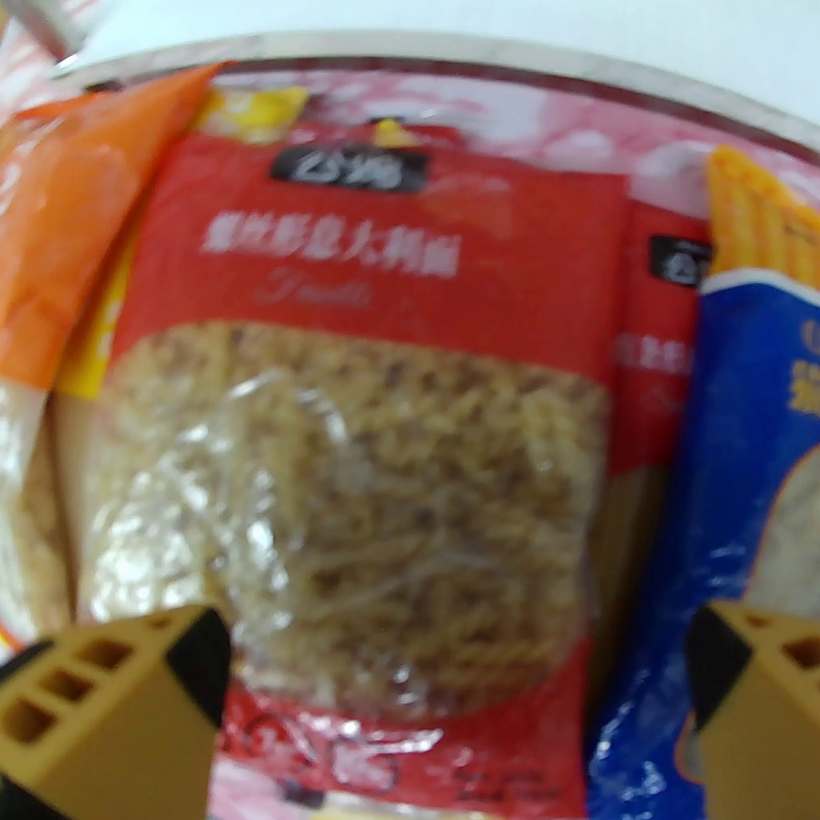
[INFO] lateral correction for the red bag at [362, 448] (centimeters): 2.6 to the left
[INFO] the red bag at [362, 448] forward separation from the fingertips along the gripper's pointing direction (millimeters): 54
